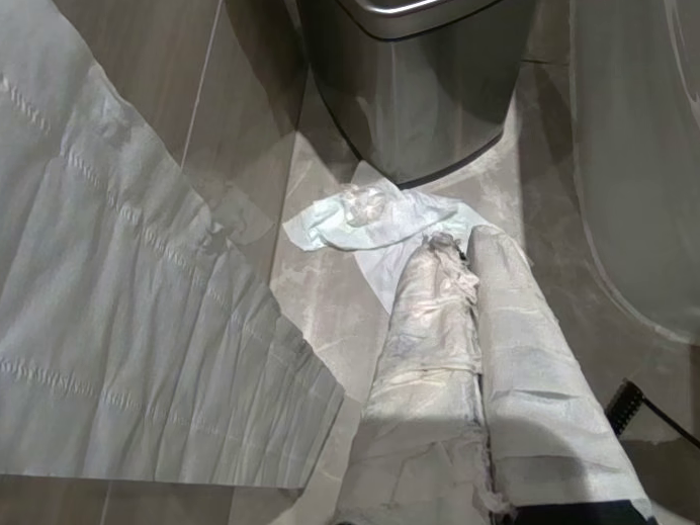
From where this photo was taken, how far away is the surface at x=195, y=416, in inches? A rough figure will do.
11 in or so.
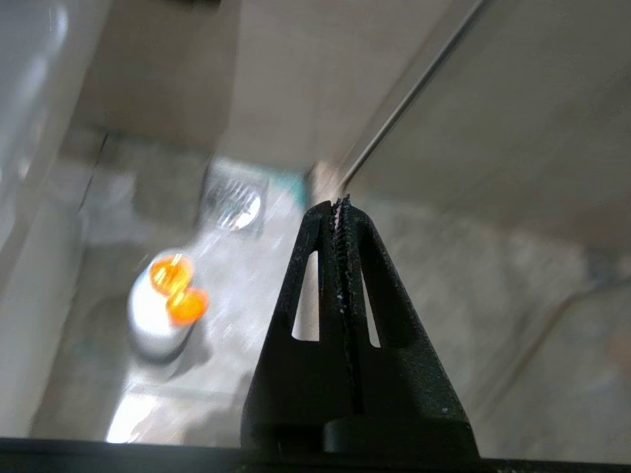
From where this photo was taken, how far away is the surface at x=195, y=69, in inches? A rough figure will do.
22 in or so.
